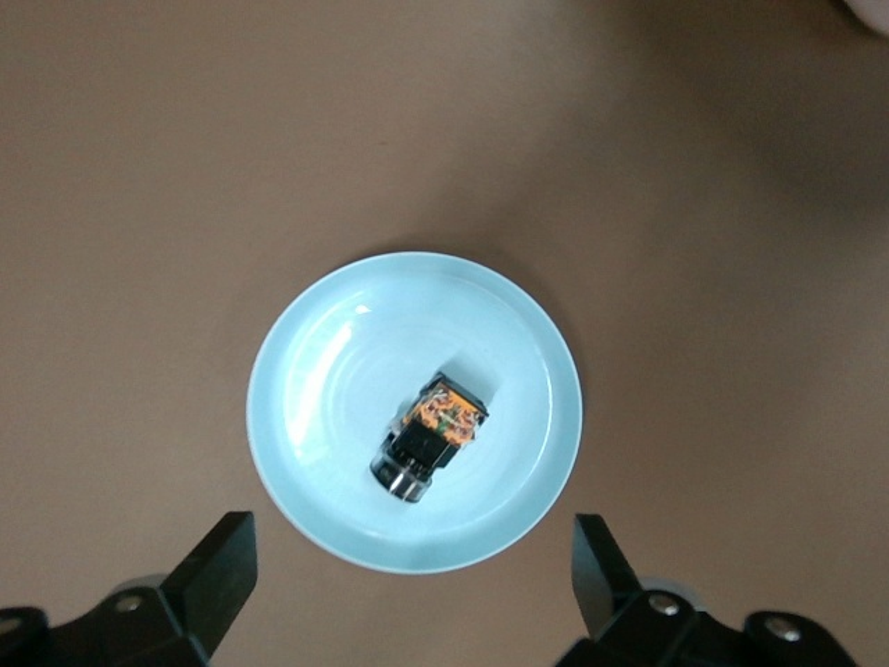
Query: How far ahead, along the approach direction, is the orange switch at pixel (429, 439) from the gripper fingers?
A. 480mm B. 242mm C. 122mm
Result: C
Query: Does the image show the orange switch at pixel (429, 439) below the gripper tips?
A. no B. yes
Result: A
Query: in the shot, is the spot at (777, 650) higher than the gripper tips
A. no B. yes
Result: A
